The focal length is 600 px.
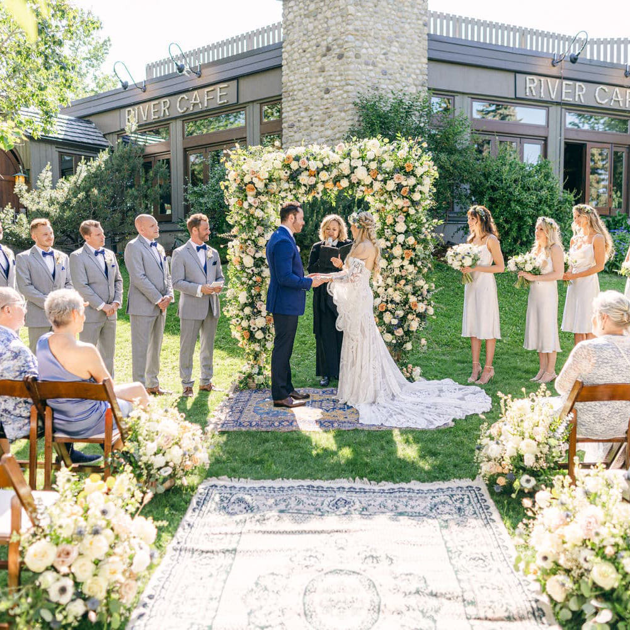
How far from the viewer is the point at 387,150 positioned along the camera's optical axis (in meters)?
7.63

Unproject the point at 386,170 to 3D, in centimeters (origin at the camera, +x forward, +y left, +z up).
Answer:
(756, -90, 181)

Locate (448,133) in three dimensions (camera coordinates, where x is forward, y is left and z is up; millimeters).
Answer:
(15117, -3342, 4559)

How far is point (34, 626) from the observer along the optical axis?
2.60 meters

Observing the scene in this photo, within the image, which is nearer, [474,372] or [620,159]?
[474,372]

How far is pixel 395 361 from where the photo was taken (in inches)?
320

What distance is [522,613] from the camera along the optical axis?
2.94m

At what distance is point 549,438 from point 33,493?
10.5ft

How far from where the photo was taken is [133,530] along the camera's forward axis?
2820 mm

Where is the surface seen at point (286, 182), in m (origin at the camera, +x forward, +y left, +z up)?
(7.64, 0.36, 1.68)

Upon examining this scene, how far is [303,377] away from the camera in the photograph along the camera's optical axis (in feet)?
27.5

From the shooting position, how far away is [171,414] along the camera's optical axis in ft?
14.7

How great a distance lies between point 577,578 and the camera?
2758 millimetres

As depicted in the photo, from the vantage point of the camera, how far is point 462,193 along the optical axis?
1527 cm

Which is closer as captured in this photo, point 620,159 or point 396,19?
point 396,19

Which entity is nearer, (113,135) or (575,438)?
(575,438)

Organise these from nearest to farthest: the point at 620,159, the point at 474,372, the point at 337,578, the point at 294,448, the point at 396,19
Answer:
the point at 337,578 < the point at 294,448 < the point at 474,372 < the point at 396,19 < the point at 620,159

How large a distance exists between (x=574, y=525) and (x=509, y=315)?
9.48 meters

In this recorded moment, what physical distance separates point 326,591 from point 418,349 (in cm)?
530

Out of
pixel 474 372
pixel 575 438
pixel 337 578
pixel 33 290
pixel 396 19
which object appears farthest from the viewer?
pixel 396 19

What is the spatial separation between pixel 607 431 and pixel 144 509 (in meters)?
3.17

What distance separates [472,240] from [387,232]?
44.4 inches

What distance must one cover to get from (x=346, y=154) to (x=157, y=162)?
1437 cm
